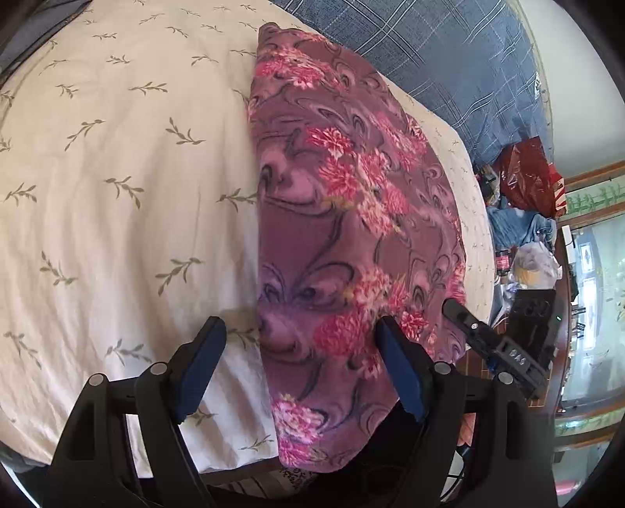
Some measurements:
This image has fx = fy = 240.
The camera is separated from the surface at (291, 130) by 114mm.
From the surface at (400, 283) to the surface at (166, 344) it is 129mm.
The z-distance from the camera to the surface at (423, 322) is 139mm.
